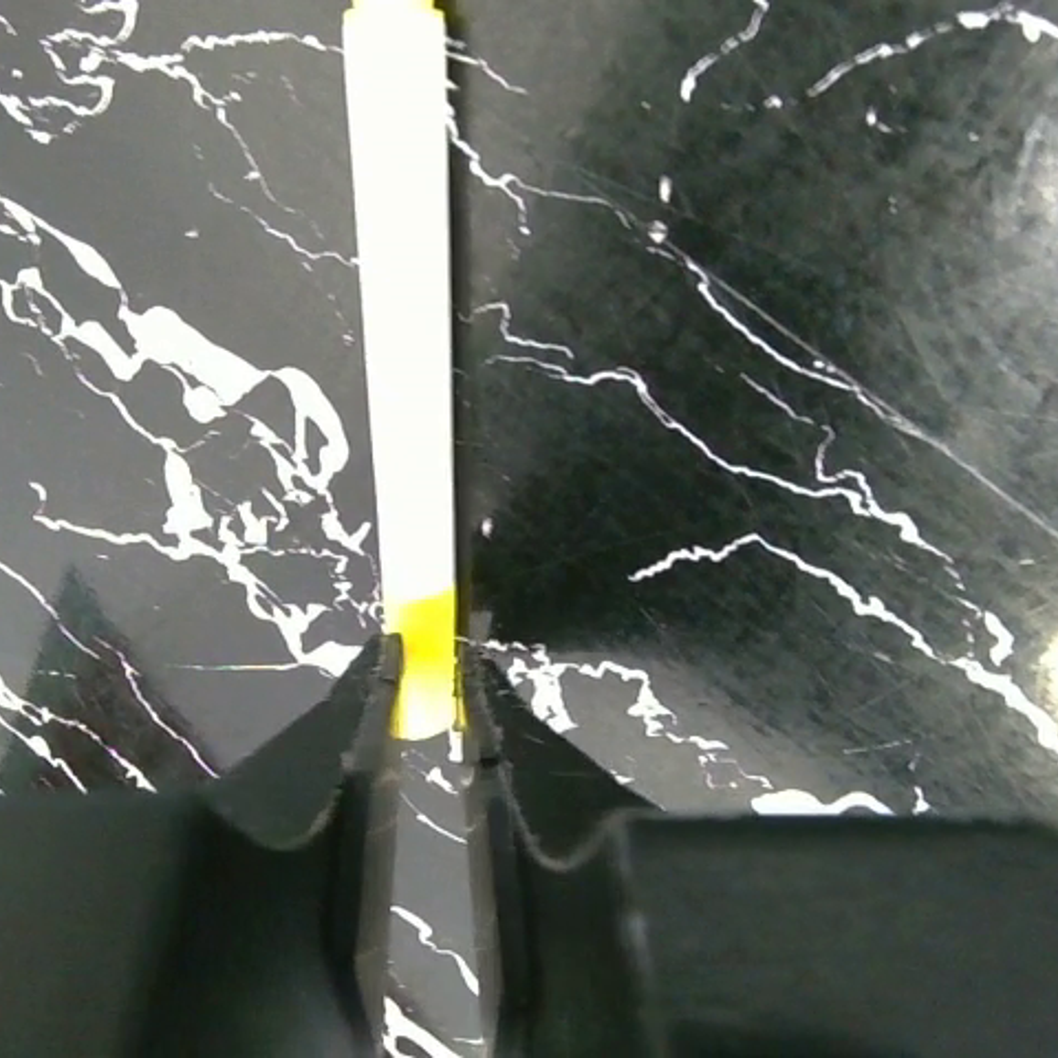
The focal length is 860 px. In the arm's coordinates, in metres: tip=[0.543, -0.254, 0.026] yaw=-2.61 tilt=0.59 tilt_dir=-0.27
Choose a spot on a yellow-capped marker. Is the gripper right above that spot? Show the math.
Yellow-capped marker: pixel (395, 38)
Going straight down, the gripper lands at: (445, 637)
Gap right in the picture ≈ -0.008 m
Gap up in the picture ≈ 0.093 m
Picture right, in the arm's axes = (cos(yaw), sin(yaw)) = (cos(-2.61), sin(-2.61)) = (-0.862, -0.507)
Picture up, in the arm's axes = (-sin(yaw), cos(yaw)) = (0.507, -0.862)
Move = gap right * picture right + gap up * picture up = -0.008 * (-0.862, -0.507) + 0.093 * (0.507, -0.862) = (0.054, -0.076) m
New position = tip + move = (0.543, -0.254) + (0.054, -0.076) = (0.597, -0.330) m
Length of the move = sqrt(0.054^2 + (-0.076)^2) = 0.093 m
Lined up (within 0.02 m)? 0.093 >= 0.02, so no
